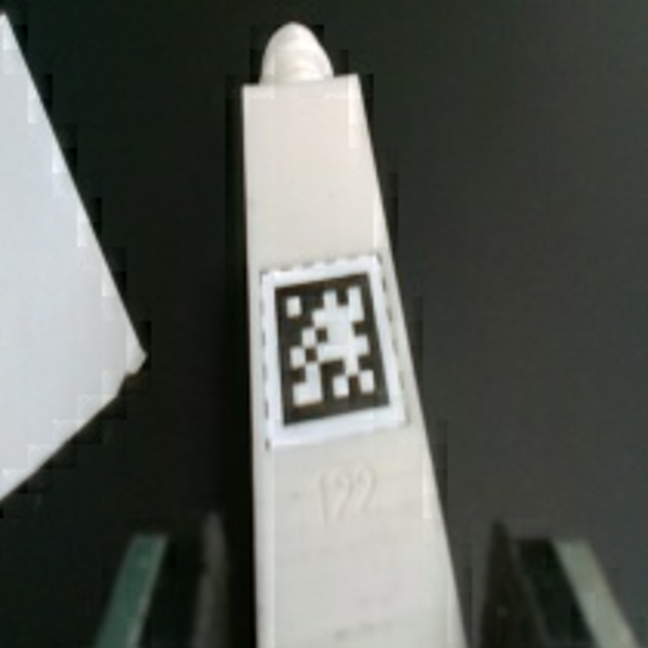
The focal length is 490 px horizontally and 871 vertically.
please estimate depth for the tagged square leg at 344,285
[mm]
roughly 99 mm
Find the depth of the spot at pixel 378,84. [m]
roughly 0.18 m
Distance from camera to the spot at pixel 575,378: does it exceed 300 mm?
no
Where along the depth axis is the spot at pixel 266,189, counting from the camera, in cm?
roughly 11 cm
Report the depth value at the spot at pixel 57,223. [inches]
roughly 6 in
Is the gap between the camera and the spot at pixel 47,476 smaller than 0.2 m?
yes
